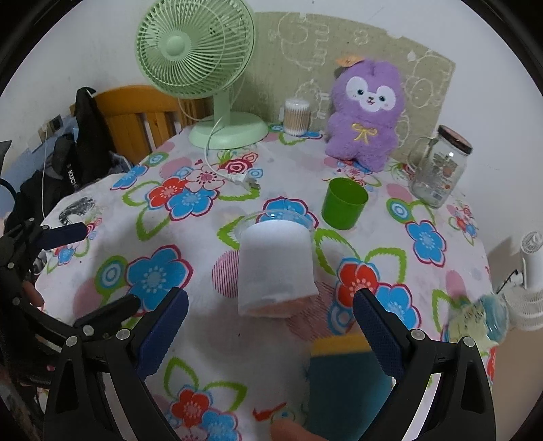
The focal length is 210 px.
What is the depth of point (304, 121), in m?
0.40
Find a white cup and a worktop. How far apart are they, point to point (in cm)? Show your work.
White cup: at (276, 268), depth ≈ 14.9 cm
Worktop: at (210, 339), depth ≈ 16.9 cm
Offset in the image plane ≈ 9.4 cm
Depth offset = 16.9 - 14.9 = 2.0 cm
Distance = √(offset in the image plane² + depth offset²) = √(9.4² + 2.0²) = 9.6 cm
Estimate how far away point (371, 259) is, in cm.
23.1
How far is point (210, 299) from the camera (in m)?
0.20
